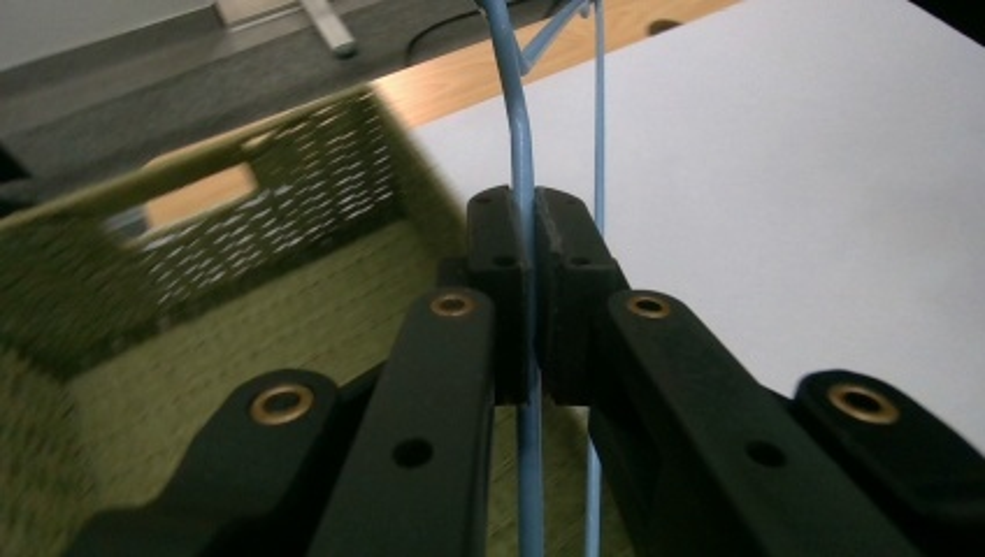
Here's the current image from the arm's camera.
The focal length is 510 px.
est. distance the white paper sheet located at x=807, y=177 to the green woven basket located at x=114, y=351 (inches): 21.4
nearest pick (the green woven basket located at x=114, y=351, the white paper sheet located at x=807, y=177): green woven basket
